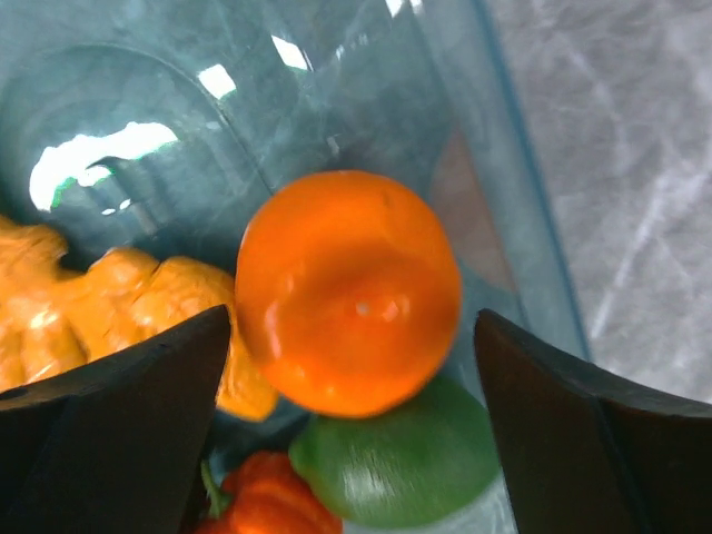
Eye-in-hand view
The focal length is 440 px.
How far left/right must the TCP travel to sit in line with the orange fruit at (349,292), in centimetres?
Right by 0.1 centimeters.
